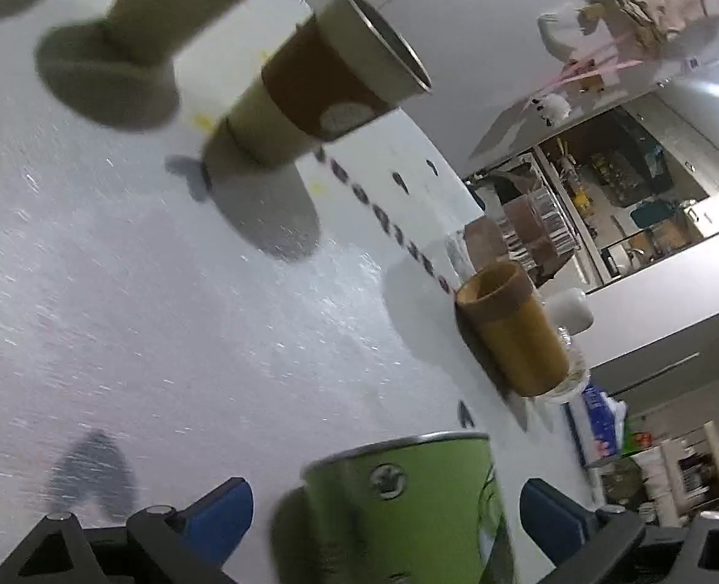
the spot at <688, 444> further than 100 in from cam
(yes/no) no
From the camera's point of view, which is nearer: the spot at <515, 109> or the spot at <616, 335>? spot at <515, 109>
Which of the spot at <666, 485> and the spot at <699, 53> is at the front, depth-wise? spot at <699, 53>
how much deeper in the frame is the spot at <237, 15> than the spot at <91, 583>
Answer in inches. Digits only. 11.6
